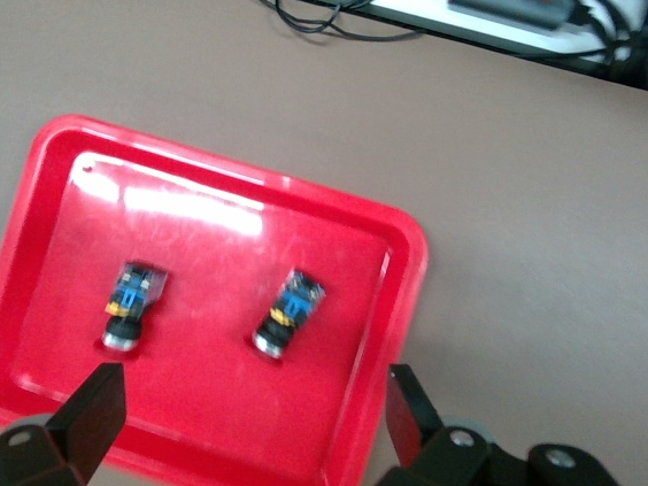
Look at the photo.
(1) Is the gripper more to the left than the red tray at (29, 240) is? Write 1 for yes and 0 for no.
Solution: 0
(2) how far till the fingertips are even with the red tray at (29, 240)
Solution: Roughly 0.210 m ahead of the tips.
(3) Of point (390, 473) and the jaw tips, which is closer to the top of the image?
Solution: The jaw tips are closer to the top edge than point (390, 473).
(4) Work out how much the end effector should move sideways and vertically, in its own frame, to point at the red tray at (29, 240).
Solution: You'd move 0.204 m left and 0.028 m up.
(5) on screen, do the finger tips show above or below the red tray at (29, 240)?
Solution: The finger tips appear below the red tray at (29, 240) in the picture.
